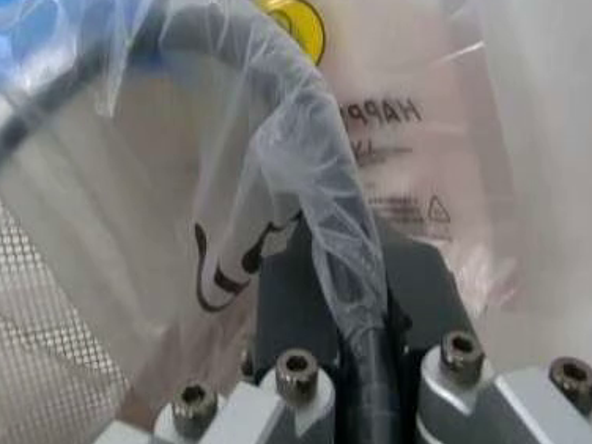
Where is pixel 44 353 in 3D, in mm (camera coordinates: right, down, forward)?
(-107, 42, 212)

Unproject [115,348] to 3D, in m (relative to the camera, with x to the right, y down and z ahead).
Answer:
(-0.077, 0.041, 0.214)

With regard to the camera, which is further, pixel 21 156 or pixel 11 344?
pixel 11 344

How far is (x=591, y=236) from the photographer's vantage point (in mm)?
404

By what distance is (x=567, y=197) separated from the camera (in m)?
0.395

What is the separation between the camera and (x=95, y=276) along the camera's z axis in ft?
0.665

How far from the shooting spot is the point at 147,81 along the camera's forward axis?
0.510 ft

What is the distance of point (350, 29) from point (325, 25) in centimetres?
1.9

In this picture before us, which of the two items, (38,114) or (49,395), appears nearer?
(38,114)

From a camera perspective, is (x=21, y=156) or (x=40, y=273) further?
(x=40, y=273)

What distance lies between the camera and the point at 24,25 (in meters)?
0.157

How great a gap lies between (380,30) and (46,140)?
0.213 metres

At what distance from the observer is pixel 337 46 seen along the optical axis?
34.5 cm

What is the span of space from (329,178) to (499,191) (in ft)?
0.789

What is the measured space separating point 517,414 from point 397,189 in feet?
1.014

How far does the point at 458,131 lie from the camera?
0.320m

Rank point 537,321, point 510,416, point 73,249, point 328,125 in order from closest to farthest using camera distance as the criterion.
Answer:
point 510,416 → point 328,125 → point 73,249 → point 537,321

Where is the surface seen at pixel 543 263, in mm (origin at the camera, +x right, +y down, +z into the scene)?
(205, 26, 427)

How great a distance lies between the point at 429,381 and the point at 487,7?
31.0cm

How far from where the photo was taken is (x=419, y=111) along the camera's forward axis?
332 mm

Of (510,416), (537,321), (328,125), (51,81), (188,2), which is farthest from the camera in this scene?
(537,321)

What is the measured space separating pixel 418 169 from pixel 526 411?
291mm

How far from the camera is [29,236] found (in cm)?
19.4
